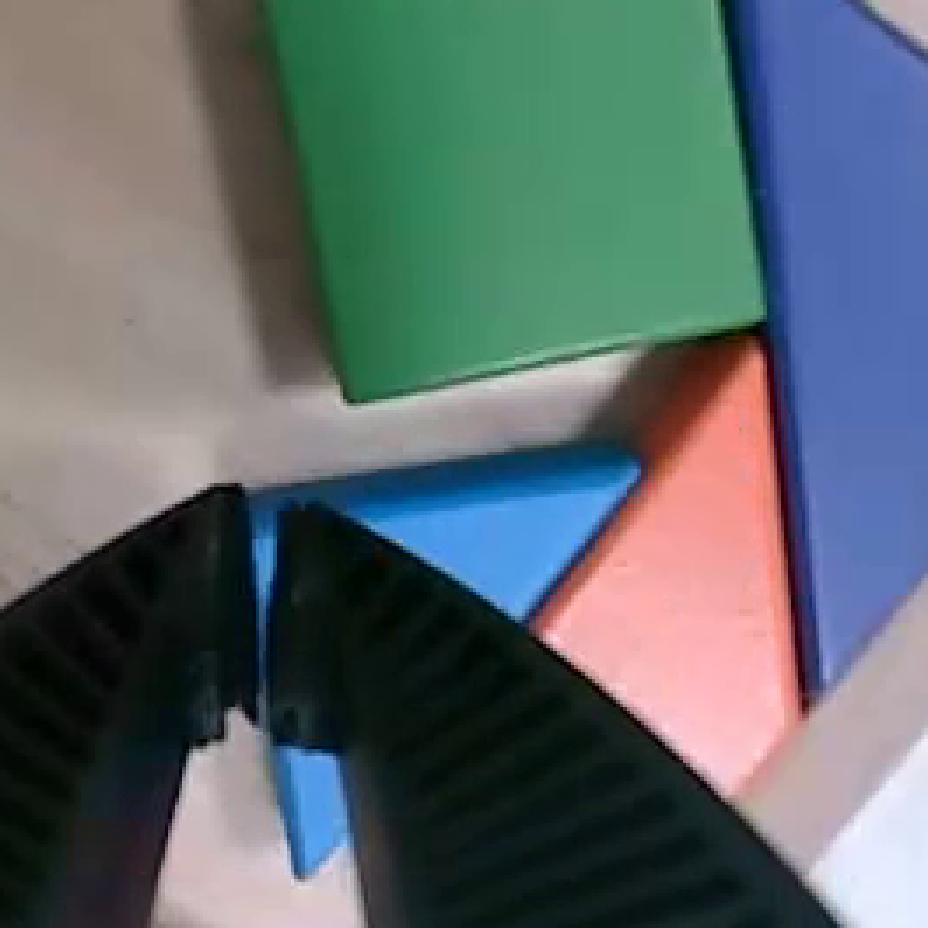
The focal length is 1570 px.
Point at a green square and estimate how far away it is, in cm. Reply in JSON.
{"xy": [506, 89], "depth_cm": 12.1}
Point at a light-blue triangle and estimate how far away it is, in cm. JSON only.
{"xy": [506, 523], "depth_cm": 13.0}
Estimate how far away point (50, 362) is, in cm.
13.4
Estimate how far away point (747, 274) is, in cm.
12.5
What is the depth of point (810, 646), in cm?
13.3
